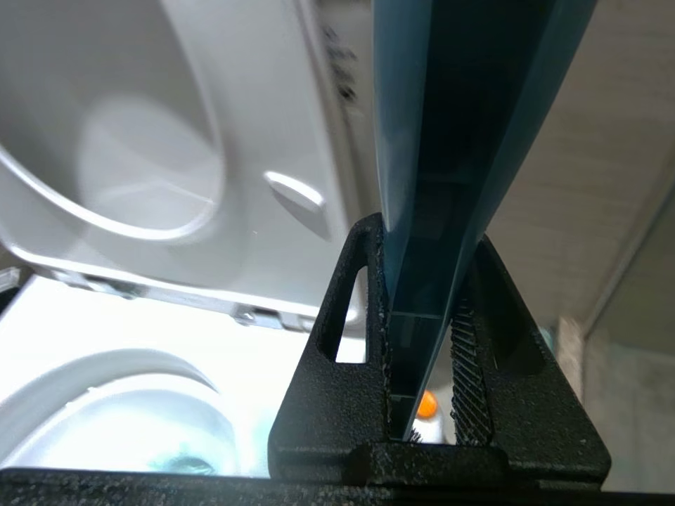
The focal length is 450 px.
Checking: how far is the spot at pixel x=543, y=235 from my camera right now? 69.9 centimetres
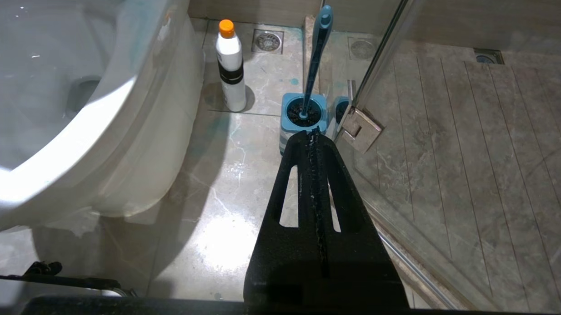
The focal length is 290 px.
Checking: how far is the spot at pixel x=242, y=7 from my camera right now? 94.1 centimetres
